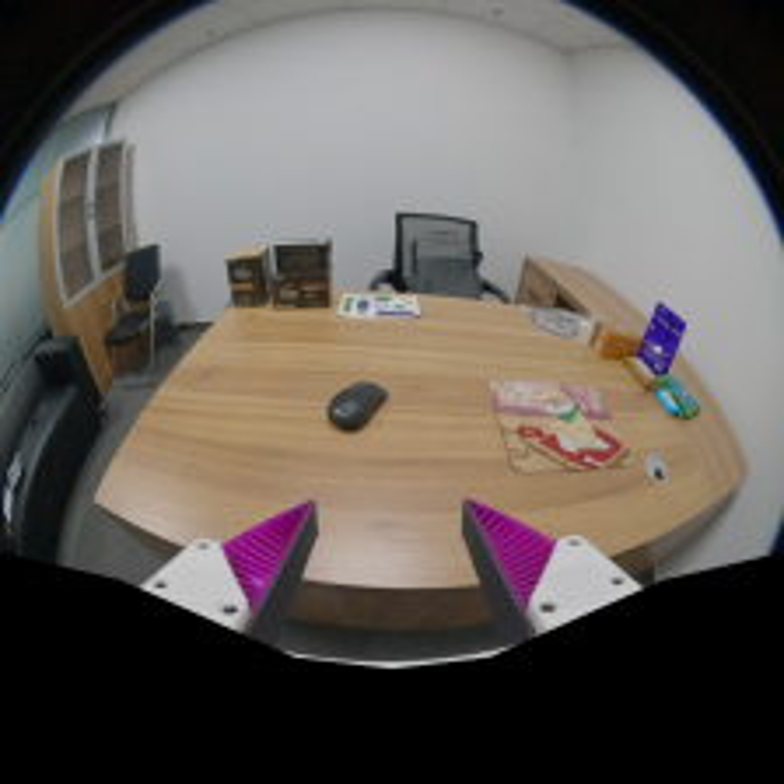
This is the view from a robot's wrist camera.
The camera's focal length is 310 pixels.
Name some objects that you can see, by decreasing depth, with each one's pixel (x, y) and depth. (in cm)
1. wooden side cabinet: [537, 285], 132.7 cm
2. black mesh office chair: [432, 253], 130.5 cm
3. brown cardboard box: [288, 292], 70.0 cm
4. brown cardboard box: [250, 267], 66.5 cm
5. orange box: [610, 341], 63.2 cm
6. cartoon mouse pad: [544, 425], 46.3 cm
7. black computer mouse: [351, 407], 43.4 cm

